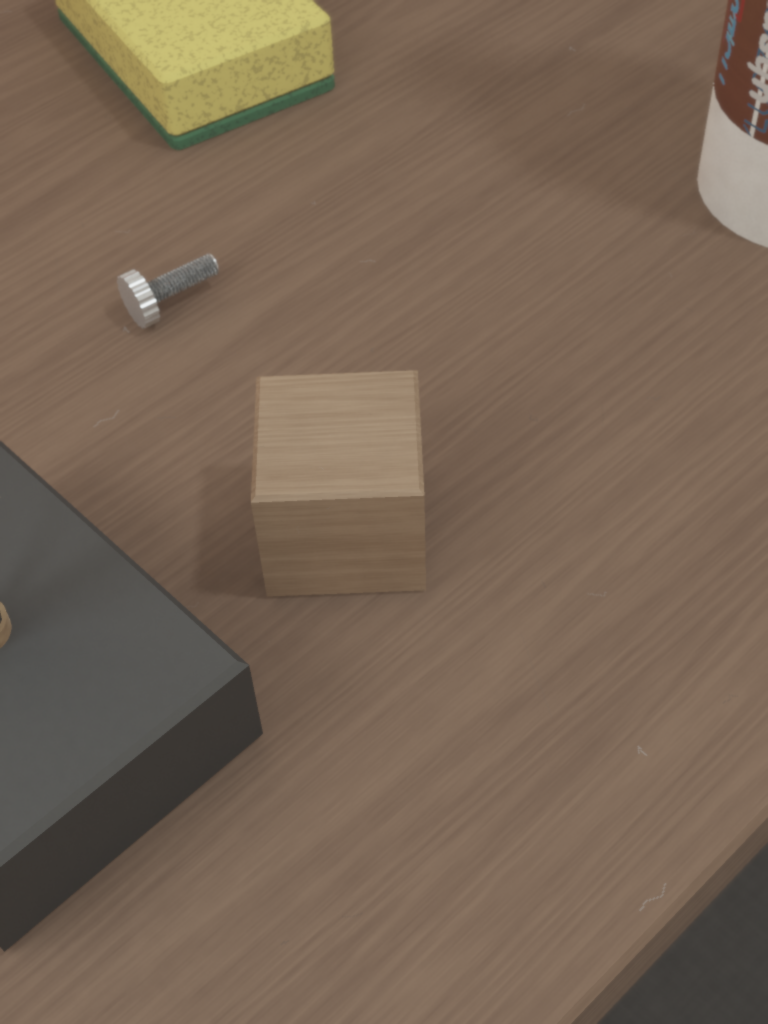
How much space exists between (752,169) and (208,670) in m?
0.261

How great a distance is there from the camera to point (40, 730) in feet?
1.112

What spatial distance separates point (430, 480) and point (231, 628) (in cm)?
7.8

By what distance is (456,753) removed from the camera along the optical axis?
37.4 centimetres

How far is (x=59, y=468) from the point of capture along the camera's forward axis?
1.447 ft

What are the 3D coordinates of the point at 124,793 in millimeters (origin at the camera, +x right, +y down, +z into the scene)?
(-63, 68, 342)

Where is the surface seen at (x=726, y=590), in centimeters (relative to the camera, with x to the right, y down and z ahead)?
(9.8, 2.2, 40.4)

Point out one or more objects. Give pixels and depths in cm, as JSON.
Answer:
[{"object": "cube", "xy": [339, 483], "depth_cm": 37.4}]

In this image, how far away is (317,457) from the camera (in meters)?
0.380

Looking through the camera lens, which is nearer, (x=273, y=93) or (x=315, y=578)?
(x=315, y=578)

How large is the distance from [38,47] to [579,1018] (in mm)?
441

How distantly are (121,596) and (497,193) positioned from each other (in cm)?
23.3

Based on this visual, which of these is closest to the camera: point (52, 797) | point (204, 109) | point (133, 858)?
point (52, 797)

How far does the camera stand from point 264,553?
0.390 meters

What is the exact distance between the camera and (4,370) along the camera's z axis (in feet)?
1.537

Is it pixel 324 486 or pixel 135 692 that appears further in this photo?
pixel 324 486

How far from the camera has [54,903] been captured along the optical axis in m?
0.347

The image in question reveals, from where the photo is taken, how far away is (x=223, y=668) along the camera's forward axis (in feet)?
1.142
